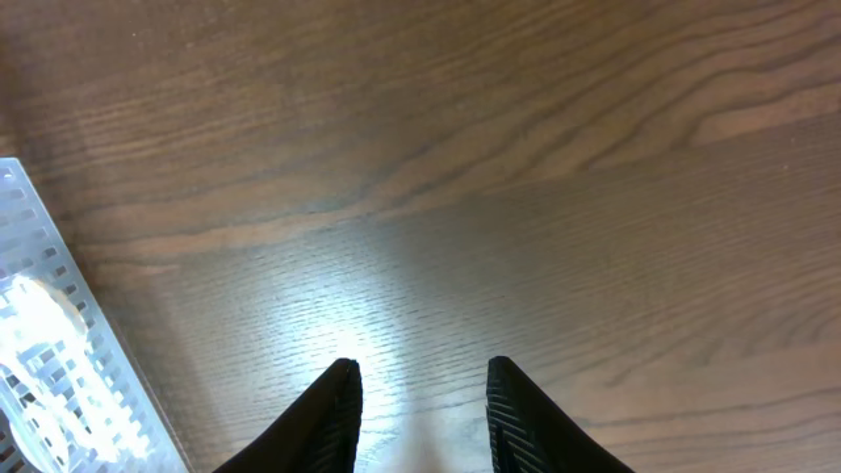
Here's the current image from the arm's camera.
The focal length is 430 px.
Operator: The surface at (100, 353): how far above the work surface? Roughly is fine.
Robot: Its height is 2 cm.
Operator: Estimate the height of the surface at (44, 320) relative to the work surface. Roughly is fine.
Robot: It's 4 cm up.
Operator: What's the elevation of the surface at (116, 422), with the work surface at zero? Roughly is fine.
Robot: Its height is 2 cm.
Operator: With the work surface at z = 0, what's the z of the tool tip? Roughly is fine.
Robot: The drop is 20 cm.
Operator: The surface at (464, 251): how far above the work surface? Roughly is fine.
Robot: It's 0 cm up.
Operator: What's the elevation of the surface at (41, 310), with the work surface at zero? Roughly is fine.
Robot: Its height is 3 cm.
